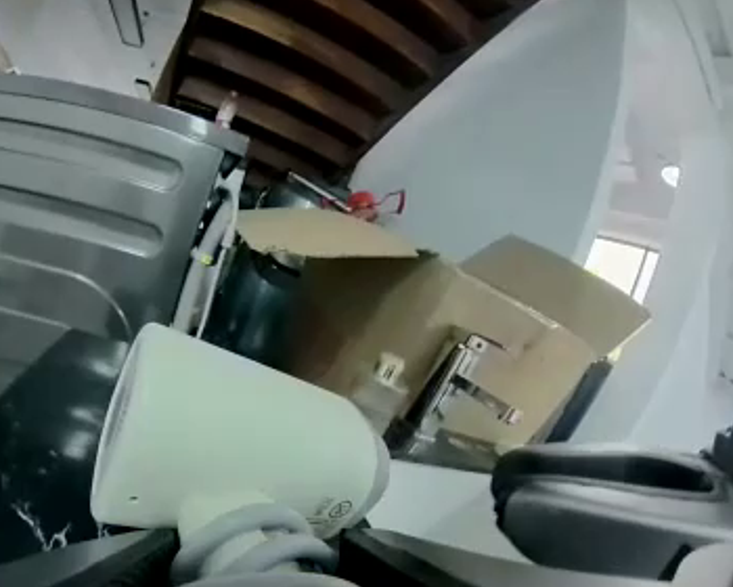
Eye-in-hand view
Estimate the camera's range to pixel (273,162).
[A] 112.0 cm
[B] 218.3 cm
[B]
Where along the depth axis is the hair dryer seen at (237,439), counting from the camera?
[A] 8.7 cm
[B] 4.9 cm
[A]
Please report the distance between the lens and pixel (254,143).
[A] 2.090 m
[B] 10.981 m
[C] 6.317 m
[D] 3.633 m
[A]
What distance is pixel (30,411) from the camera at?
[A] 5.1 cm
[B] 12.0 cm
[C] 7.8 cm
[B]
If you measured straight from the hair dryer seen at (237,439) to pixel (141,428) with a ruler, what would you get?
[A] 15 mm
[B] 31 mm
[B]
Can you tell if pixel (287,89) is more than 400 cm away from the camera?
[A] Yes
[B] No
[B]
